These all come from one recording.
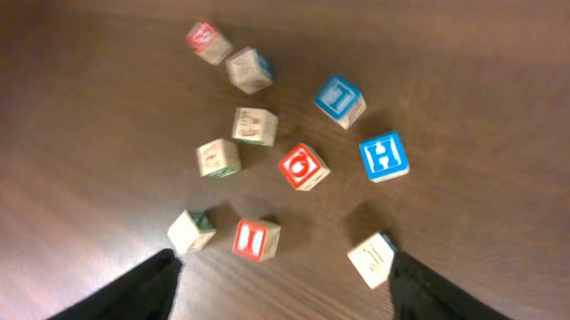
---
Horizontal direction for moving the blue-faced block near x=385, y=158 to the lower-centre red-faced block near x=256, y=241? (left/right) left
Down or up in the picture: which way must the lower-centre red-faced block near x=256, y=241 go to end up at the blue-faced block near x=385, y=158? up
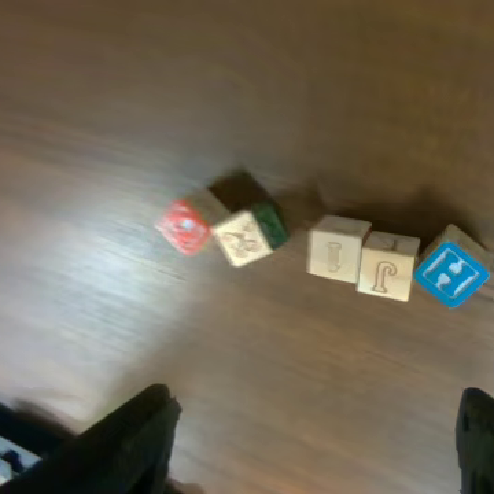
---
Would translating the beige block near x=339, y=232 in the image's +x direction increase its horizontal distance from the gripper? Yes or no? Yes.
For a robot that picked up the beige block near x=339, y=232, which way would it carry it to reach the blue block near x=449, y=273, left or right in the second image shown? right
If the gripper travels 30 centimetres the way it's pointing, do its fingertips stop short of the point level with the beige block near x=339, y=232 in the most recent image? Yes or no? No.
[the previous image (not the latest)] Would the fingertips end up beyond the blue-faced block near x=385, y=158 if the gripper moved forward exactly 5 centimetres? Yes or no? No.
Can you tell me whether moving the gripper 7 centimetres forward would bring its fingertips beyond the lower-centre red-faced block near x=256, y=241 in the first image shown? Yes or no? No.
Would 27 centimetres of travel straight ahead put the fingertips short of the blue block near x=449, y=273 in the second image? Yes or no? No.
